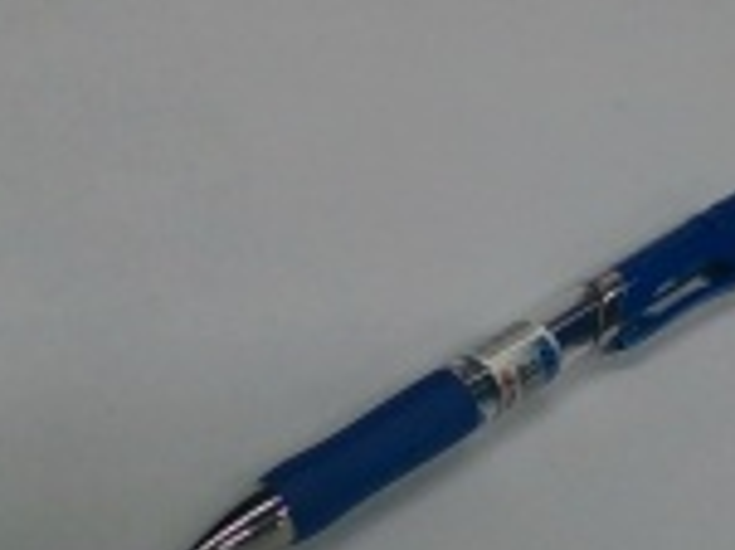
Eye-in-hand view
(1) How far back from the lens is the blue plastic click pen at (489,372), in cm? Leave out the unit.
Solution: 18.2
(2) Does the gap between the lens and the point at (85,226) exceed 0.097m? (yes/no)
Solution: yes
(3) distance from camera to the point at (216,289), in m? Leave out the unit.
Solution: 0.190
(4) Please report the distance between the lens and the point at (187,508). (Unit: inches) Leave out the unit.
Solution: 6.5
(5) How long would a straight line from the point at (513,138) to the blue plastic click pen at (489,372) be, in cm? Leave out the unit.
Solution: 6.7
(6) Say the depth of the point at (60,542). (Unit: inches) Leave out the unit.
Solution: 6.2
